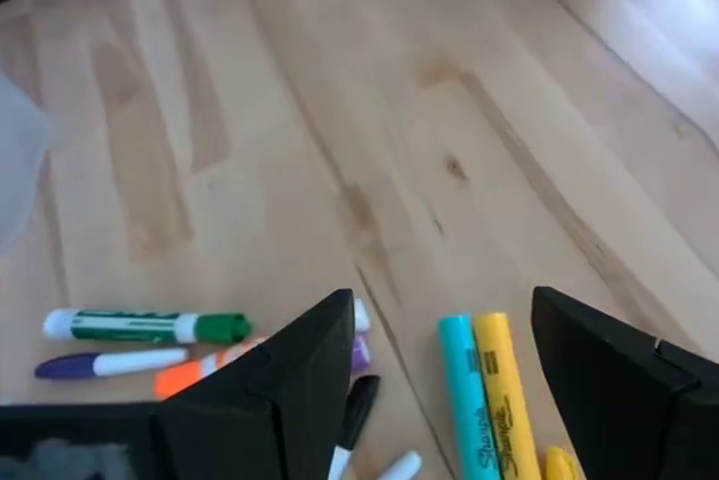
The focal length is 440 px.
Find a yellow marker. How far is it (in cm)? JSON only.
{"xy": [503, 391], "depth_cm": 21.0}
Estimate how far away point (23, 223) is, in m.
0.299
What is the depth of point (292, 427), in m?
0.064
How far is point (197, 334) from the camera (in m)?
0.241
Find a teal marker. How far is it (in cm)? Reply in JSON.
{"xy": [472, 419], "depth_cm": 20.7}
